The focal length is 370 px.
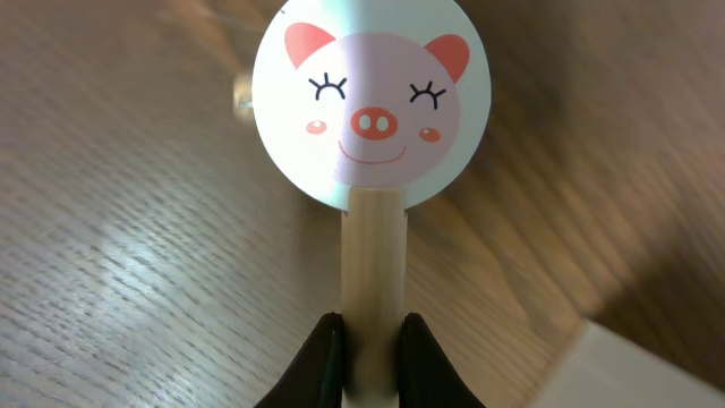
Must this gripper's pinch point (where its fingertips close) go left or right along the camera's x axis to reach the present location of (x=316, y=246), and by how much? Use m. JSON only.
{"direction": "left", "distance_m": 0.018}

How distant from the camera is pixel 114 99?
12.4cm

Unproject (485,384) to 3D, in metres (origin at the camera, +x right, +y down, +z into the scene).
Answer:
(0.056, 0.085, 0.172)

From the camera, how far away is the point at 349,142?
8.6cm

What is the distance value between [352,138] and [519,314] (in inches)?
5.12

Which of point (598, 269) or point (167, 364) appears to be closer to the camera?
point (167, 364)

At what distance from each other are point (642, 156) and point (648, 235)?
39 millimetres

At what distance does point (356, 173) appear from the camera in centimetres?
8.7

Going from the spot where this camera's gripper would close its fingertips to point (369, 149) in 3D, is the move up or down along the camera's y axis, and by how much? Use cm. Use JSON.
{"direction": "up", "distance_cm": 4.7}

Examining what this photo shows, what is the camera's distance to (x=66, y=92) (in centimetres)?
12.0

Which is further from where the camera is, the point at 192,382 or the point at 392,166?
the point at 192,382

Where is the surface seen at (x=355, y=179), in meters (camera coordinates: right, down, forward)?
(-0.002, -0.006, 0.087)

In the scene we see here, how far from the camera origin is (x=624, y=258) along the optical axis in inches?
7.02

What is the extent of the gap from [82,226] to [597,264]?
8.54 inches

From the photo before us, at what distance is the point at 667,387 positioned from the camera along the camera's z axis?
0.444 ft

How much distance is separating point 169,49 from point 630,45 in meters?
0.190

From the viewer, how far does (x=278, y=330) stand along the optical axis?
0.483ft

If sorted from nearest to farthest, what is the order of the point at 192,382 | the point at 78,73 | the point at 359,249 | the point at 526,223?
the point at 359,249, the point at 78,73, the point at 192,382, the point at 526,223

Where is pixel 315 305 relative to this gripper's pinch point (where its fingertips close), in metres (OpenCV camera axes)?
(-0.019, 0.007, 0.054)

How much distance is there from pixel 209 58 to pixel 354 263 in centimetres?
9.4

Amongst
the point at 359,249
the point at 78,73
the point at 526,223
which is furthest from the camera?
the point at 526,223

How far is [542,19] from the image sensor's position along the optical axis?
152mm

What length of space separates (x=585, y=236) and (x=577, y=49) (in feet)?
0.275

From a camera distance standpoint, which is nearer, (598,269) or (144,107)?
(144,107)

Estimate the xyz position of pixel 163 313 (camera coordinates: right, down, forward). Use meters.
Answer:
(-0.076, 0.041, 0.137)

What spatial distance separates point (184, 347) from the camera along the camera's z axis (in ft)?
0.461

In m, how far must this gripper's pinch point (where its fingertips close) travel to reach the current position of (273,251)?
0.060
